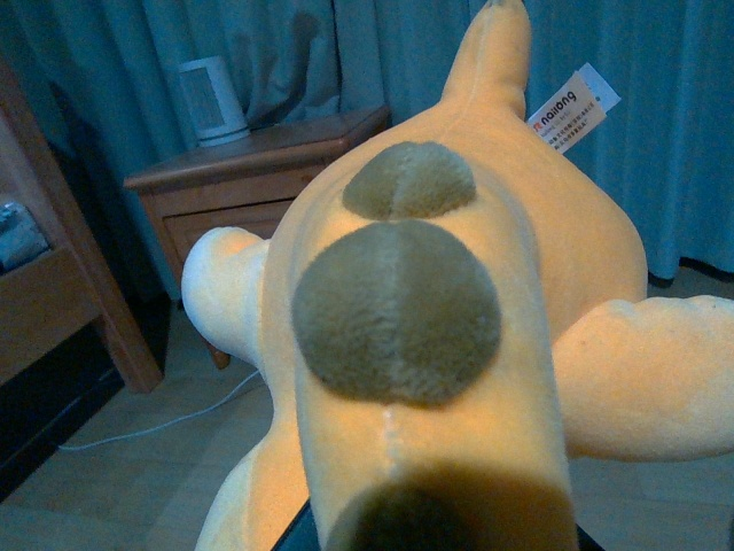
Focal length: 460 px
What distance separates the plush animal at (396, 311) from the camera?
55 mm
How far is the spot at (685, 118) from me, looking through this camera?
879 mm
How far are the spot at (685, 118) and the spot at (207, 148) from each other?
979 mm
Report the depth value at the spot at (390, 109).
984 mm
Is the distance from the camera to the spot at (695, 423) smaller than the distance from the camera to the spot at (224, 413)? (Y/N)
Y
please estimate depth for the spot at (362, 103)
1012 mm
Report the depth value at the spot at (134, 359).
1067 mm
What distance is the spot at (207, 148) from the camera at?
1001 mm
